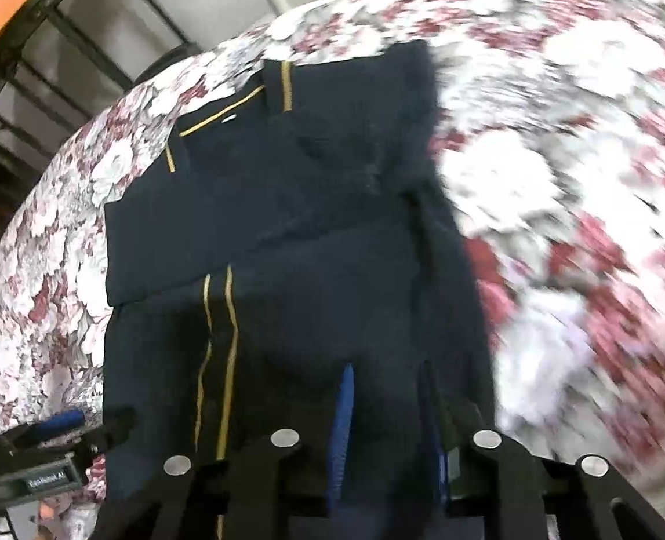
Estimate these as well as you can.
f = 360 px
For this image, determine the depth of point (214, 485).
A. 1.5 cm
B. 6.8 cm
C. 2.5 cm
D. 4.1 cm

B

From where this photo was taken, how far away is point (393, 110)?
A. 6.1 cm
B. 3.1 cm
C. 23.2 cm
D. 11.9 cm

C

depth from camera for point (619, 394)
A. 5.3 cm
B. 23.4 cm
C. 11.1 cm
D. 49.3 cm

C

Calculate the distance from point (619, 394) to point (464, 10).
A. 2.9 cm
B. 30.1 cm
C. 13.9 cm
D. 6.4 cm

B

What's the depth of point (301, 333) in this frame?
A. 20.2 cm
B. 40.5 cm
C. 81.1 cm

A

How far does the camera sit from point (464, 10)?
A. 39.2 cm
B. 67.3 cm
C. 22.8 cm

C

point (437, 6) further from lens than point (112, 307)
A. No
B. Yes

A

